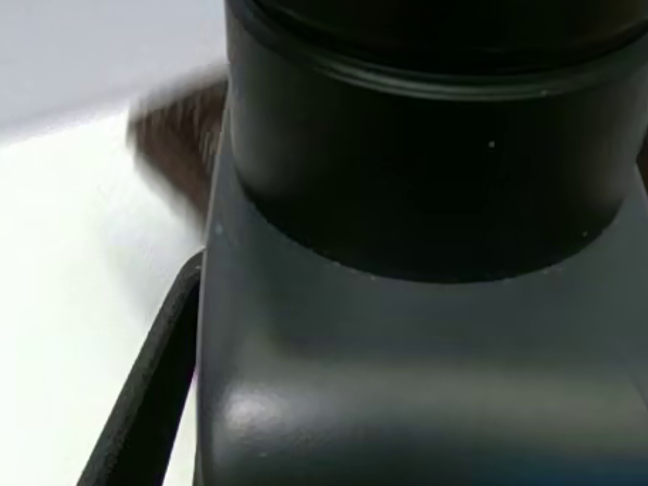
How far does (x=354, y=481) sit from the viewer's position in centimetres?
6.9

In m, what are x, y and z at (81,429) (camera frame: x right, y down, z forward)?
(-0.114, 0.088, 0.427)

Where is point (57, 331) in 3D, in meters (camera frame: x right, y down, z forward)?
(-0.144, 0.048, 0.494)

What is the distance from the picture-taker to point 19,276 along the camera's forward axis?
54.2 centimetres

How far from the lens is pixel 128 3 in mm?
675

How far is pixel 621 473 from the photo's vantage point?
0.070 metres

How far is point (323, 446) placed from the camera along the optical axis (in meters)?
0.069

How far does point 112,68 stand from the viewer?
0.694m

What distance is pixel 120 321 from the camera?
0.503m

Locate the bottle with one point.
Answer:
[438, 388]

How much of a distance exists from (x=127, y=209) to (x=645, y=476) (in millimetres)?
565

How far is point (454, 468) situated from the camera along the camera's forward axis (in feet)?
0.227
